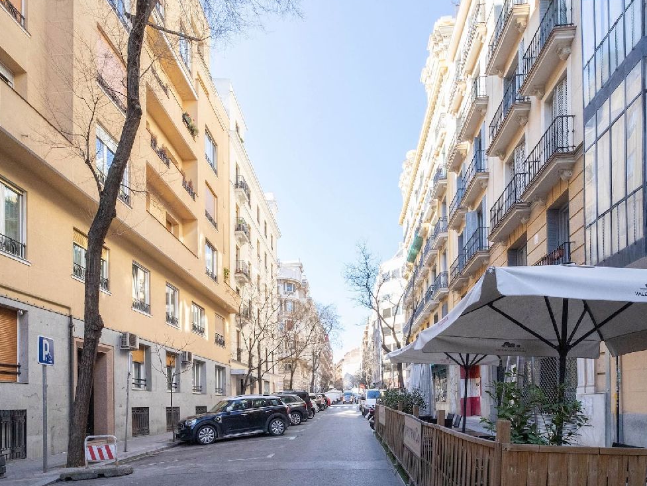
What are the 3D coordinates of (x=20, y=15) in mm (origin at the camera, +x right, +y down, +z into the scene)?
(-7123, -5337, 16916)

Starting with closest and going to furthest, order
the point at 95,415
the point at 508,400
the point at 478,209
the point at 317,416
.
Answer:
the point at 508,400 < the point at 95,415 < the point at 478,209 < the point at 317,416

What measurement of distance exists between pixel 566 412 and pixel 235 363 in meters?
41.8

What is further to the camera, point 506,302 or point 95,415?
point 95,415

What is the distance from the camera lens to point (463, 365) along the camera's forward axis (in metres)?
13.2

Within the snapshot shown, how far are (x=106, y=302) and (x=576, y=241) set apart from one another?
13.9m

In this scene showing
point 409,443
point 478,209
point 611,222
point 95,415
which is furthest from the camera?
point 478,209

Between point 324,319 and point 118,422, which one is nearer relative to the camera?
point 118,422

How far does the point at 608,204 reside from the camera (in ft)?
43.3

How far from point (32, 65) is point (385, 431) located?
40.1 ft

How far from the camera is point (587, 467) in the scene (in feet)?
15.3

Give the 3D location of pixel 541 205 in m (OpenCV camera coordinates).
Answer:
(5.90, -1.00, 18.82)

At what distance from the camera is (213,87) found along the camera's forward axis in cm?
3739

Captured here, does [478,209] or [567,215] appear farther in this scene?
[478,209]

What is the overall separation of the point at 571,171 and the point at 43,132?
40.4 ft

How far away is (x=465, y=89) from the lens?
104 ft

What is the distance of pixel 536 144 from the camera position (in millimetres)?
18580

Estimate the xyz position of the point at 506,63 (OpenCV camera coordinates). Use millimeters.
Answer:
(5971, -5836, 22744)

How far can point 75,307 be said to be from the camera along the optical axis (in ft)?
64.4

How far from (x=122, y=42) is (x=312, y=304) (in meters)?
46.3

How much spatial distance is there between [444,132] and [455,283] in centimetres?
1114

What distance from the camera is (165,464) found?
15322 mm

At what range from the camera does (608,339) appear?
8.01 meters
